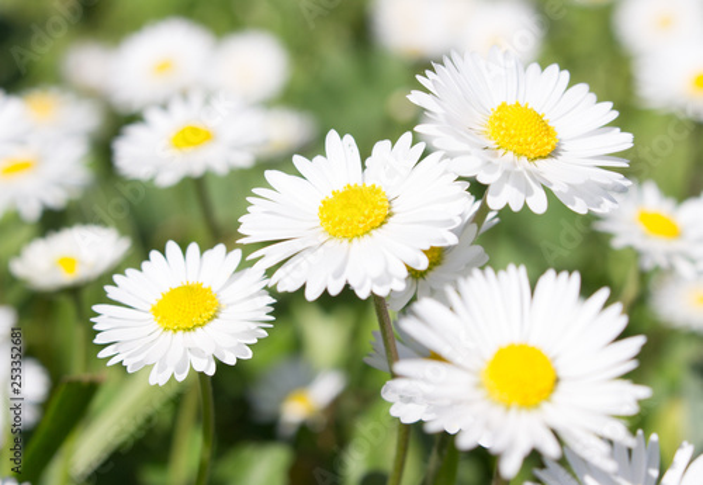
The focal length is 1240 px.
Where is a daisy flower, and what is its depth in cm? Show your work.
Location: (520, 367)
Endpoints: (400, 361), (650, 392)
Apparent size = sqrt((650 - 400)^2 + (392 - 361)^2) = 252 px
Physical size: about 2.6 cm
Distance = focal length * physical size / apparent size = 1240 * 2.6 / 252 = 12.8 cm
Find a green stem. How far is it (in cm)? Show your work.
Location: (79, 333)
Endpoints: (78, 287), (80, 373)
Apparent size = sqrt((80 - 78)^2 + (373 - 287)^2) = 86 px
Physical size: about 1.3 cm
Distance = focal length * physical size / apparent size = 1240 * 1.3 / 86 = 18.7 cm
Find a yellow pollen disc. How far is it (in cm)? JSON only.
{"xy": [353, 211], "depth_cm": 13.9}
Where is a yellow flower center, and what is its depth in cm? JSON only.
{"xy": [519, 376], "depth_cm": 12.6}
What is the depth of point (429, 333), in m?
0.125
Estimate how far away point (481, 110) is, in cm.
14.6
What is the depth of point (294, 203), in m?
0.144
